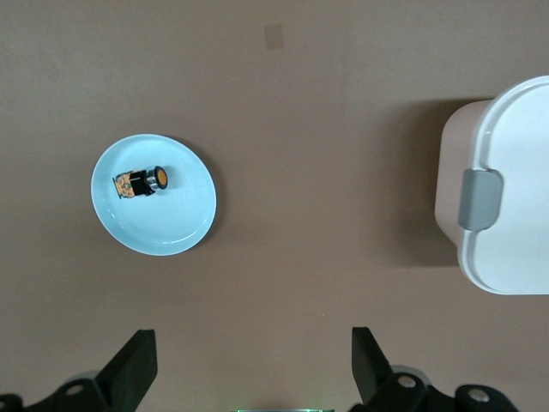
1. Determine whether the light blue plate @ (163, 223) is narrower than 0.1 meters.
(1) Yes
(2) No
2
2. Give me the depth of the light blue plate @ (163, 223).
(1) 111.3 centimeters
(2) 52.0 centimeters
2
